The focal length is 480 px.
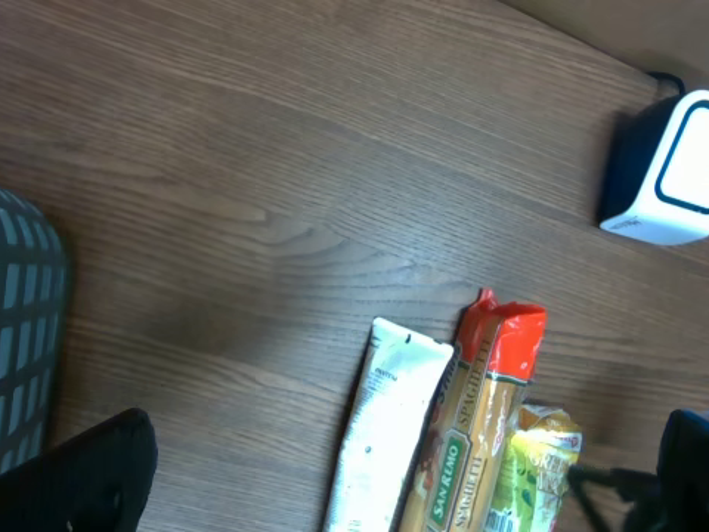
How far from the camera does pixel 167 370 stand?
38.9 centimetres

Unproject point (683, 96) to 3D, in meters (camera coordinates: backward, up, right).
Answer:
(-0.358, 0.135, 0.262)

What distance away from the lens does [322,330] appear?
1.328 ft

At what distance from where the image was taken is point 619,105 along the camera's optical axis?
1.458ft

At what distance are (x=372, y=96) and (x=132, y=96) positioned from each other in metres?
0.190

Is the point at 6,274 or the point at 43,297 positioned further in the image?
the point at 43,297

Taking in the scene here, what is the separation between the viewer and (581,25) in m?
0.424

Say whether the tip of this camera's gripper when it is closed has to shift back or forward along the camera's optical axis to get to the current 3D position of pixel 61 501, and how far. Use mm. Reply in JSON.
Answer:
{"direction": "back", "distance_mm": 19}

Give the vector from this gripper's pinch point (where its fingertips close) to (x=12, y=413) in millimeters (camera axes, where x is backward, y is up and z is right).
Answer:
(-206, -53, -209)

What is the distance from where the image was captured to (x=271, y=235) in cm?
40.0

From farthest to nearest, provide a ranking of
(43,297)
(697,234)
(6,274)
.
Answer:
(697,234), (43,297), (6,274)

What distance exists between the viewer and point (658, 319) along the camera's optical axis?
44.9 centimetres

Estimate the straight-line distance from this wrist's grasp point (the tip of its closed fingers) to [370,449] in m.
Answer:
0.299

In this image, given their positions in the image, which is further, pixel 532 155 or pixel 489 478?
pixel 532 155

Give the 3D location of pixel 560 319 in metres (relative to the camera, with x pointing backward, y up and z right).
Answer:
(-0.434, -0.051, 0.194)

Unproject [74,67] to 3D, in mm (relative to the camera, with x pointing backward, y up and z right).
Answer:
(-382, 150, -210)

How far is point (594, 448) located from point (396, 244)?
275 millimetres

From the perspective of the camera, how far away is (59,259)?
1.145ft

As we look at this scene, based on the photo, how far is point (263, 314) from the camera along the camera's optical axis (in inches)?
15.70

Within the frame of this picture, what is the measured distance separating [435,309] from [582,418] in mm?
183

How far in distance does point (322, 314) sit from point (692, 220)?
326mm

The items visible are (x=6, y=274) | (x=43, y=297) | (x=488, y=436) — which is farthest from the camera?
(x=488, y=436)

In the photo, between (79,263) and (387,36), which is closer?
(79,263)

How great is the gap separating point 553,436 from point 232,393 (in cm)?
26.9

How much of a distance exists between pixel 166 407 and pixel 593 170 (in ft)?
1.408

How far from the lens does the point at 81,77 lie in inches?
15.05

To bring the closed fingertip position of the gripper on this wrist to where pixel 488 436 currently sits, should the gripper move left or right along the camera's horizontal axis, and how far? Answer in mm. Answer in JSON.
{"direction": "right", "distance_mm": 96}
